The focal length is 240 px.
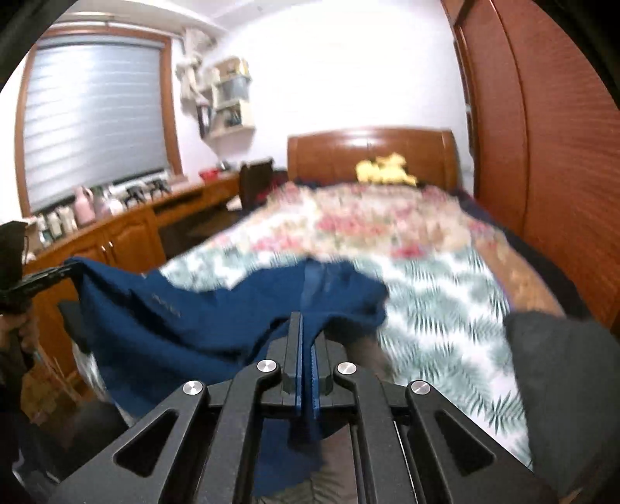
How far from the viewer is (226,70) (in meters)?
1.77

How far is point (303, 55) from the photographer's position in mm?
1624

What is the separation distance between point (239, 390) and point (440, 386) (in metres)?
0.37

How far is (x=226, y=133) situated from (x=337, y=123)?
116.5 centimetres

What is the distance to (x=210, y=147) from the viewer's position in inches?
87.01

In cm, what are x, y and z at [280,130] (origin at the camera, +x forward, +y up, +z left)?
(203.6, 121.1, 21.5)

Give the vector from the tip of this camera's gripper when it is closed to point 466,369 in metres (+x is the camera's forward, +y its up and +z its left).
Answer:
(0.175, -0.154, -0.277)

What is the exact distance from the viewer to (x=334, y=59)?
157.1 centimetres

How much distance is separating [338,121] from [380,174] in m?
0.67

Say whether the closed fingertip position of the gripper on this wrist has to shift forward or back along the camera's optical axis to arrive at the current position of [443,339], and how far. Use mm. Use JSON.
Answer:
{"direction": "forward", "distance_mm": 260}

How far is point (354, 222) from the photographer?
1.15 meters

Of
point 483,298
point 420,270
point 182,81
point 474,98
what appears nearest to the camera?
point 483,298

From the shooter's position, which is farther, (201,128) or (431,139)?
(201,128)

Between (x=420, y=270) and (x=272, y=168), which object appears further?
(x=272, y=168)

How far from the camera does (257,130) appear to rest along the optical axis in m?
2.10

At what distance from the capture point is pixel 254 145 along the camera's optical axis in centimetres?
218.6

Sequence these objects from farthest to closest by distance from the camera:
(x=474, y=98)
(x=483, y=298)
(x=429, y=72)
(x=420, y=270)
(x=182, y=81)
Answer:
(x=182, y=81), (x=429, y=72), (x=474, y=98), (x=420, y=270), (x=483, y=298)

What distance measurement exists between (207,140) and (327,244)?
203.2 cm

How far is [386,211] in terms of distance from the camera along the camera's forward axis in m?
1.27

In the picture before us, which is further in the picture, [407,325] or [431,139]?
[431,139]

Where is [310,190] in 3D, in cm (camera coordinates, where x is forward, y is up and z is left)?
(176.1, 50.7, -5.8)

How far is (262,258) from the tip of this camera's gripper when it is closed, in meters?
0.74

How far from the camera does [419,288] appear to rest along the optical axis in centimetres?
55.7

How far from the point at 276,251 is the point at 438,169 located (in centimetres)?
154.5

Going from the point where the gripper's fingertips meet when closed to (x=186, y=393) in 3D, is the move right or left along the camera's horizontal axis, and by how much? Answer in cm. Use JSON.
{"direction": "left", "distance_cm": 4.0}

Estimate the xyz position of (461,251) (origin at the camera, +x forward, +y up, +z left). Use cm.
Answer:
(63.9, 2.1, -50.4)

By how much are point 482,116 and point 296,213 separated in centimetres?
142.4
